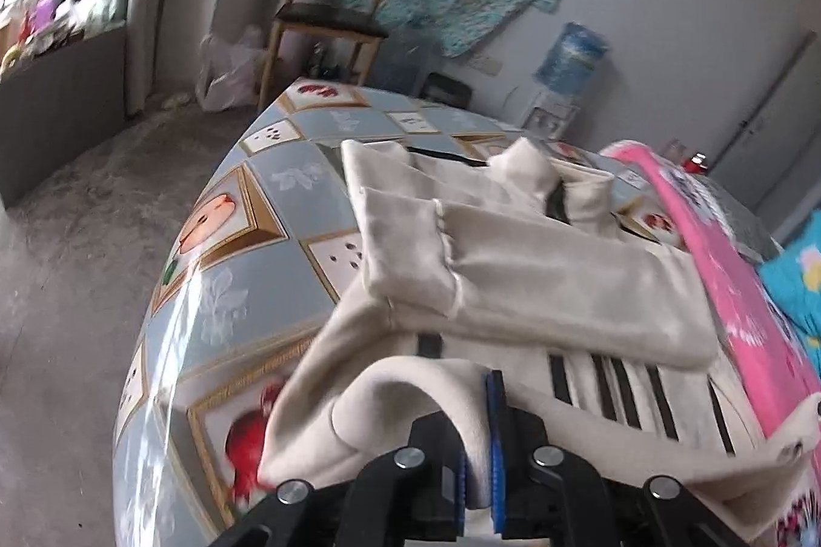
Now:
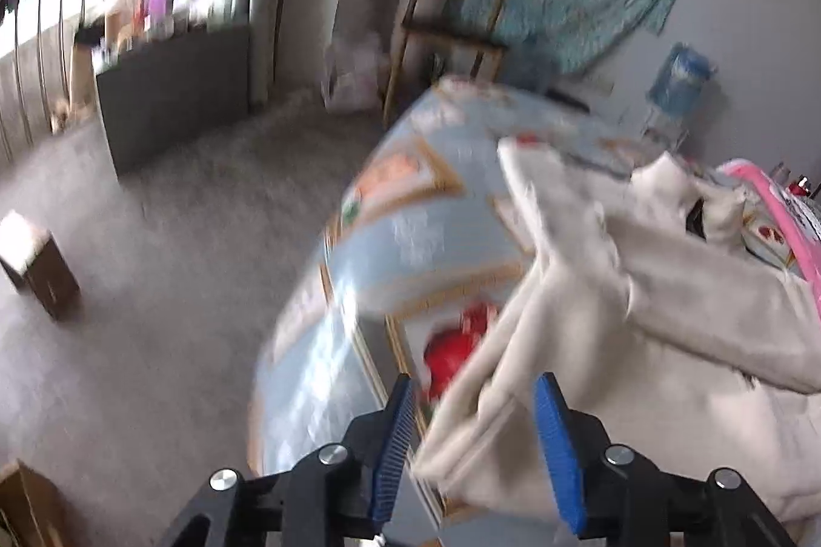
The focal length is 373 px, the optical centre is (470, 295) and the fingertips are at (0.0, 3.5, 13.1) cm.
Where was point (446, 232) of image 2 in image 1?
[250, 294]
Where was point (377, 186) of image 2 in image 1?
[194, 237]
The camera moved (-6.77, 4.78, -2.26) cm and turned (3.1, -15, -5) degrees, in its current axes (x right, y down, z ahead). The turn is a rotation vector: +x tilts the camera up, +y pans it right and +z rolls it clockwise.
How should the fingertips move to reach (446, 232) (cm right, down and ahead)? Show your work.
In image 1: (250, 294)
Lens distortion: too large to triangulate
Estimated depth ≈ 27.2 cm
Right of the camera = (x − centre x) × depth ÷ focal length = (446 − 470) × 27.2 ÷ 373 = -1.8 cm
Down from the camera = (y − centre y) × depth ÷ focal length = (232 − 295) × 27.2 ÷ 373 = -4.6 cm
Offset = (right, down, depth) − fingertips = (-1.8, -4.6, 27.2) − (0.0, 3.5, 13.1) = (-1.8, -8.1, 14.1) cm
Would closing now pinch that exact spot? no
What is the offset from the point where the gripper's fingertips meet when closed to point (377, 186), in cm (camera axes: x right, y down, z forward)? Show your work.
In image 1: (194, 237)
Lens distortion: too large to triangulate
Estimated depth ≈ 31.8 cm
Right of the camera ≈ -8.4 cm
Down from the camera ≈ -9.8 cm
Offset = (right, down, depth) − fingertips = (-8.4, -9.8, 31.8) − (0.0, 3.5, 13.1) = (-8.4, -13.3, 18.7) cm
Would closing now pinch that exact spot? no
